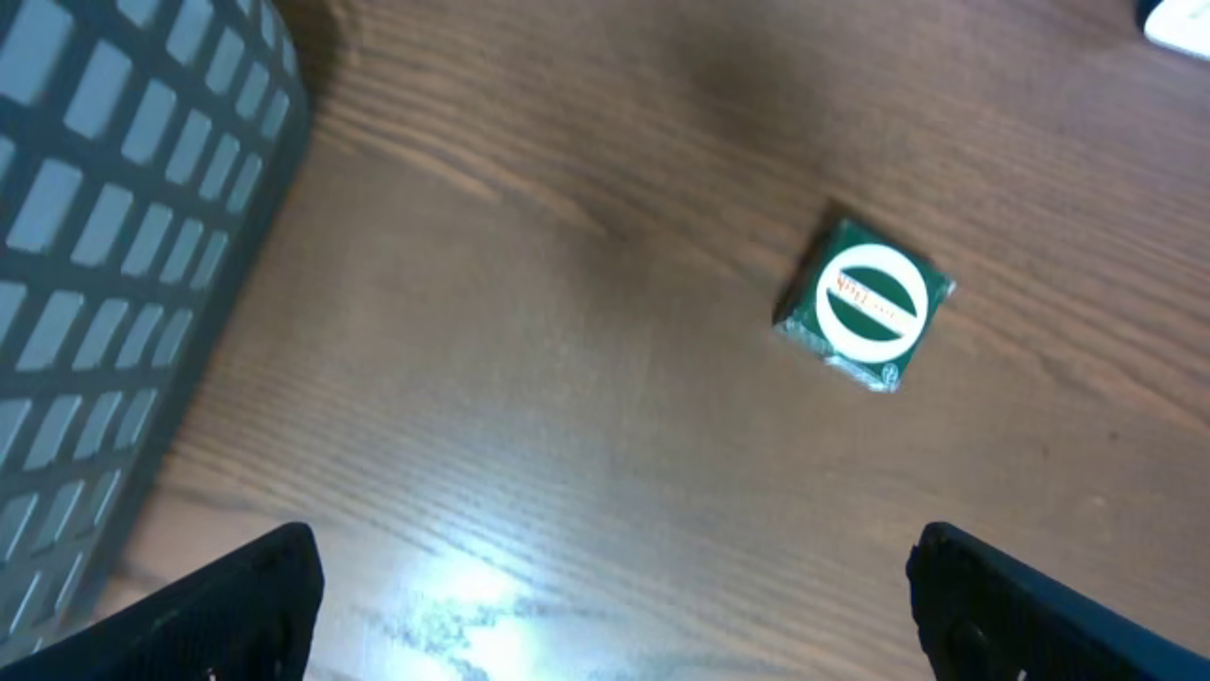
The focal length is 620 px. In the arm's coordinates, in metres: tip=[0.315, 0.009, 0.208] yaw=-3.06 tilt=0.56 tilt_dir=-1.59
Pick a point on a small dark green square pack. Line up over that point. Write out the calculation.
Small dark green square pack: pixel (876, 292)
Where the gripper would land: (580, 453)
Error right in the picture ≈ 0.143 m
Error up in the picture ≈ 0.080 m
Picture right, in the arm's axes = (cos(yaw), sin(yaw)) = (cos(-3.06), sin(-3.06)) = (-0.997, -0.082)
Picture up, in the arm's axes = (-sin(yaw), cos(yaw)) = (0.082, -0.997)
Move = error right · picture right + error up · picture up = 0.143 · (-0.997, -0.082) + 0.080 · (0.082, -0.997) = (-0.136, -0.091) m
Target = tip + move = (0.315, 0.009) + (-0.136, -0.091) = (0.179, -0.082) m
Length of the move = √((-0.136)² + (-0.091)²) = 0.164 m
Already lined up (within 0.02 m)? 0.164 ≥ 0.02, so no
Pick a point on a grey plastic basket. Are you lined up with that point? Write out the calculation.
Grey plastic basket: pixel (154, 101)
Where the gripper would land: (580, 453)
Error right in the picture ≈ -0.141 m
Error up in the picture ≈ 0.119 m
Picture right, in the arm's axes = (cos(yaw), sin(yaw)) = (cos(-3.06), sin(-3.06)) = (-0.997, -0.082)
Picture up, in the arm's axes = (-sin(yaw), cos(yaw)) = (0.082, -0.997)
Move = error right · picture right + error up · picture up = -0.141 · (-0.997, -0.082) + 0.119 · (0.082, -0.997) = (0.150, -0.107) m
Target = tip + move = (0.315, 0.009) + (0.150, -0.107) = (0.465, -0.098) m
Length of the move = √(0.150² + (-0.107)²) = 0.184 m
Lined up (within 0.02 m)? 0.184 ≥ 0.02, so no
